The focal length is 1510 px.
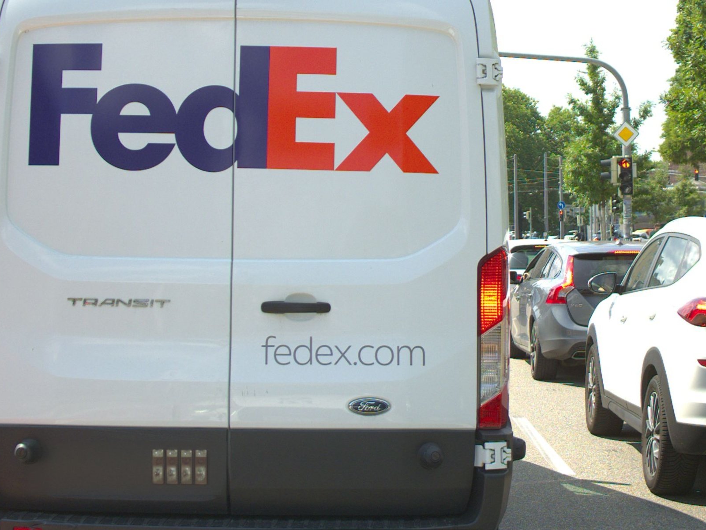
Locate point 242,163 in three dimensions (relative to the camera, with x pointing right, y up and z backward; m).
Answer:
(-0.38, 0.35, -5.19)

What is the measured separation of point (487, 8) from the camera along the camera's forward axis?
17.4 ft

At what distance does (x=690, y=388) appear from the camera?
8327 mm

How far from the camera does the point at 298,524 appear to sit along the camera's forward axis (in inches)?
200

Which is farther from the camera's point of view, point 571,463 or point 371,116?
point 571,463

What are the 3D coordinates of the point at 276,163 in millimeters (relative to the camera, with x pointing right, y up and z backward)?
(-265, 348, -5212)

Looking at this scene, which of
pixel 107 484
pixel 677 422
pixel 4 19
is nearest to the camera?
pixel 107 484

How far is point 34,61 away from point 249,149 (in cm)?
84

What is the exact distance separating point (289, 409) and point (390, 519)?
51 cm

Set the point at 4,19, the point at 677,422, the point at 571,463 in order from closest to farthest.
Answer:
the point at 4,19, the point at 677,422, the point at 571,463

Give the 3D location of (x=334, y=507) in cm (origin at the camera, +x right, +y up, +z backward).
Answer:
(-6, -81, -510)

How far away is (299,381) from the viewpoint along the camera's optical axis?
515 cm

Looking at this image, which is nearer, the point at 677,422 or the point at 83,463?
the point at 83,463

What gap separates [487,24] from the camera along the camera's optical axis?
5284 millimetres

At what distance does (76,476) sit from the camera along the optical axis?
5.13 metres

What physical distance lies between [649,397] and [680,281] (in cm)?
133

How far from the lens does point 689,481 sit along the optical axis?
28.0 feet

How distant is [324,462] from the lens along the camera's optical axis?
5.16 m

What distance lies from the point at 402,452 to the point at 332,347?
43 cm

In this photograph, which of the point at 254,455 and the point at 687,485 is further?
the point at 687,485

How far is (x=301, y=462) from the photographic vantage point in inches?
201

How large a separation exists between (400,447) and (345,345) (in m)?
0.39

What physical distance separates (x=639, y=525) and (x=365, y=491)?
3.36 m
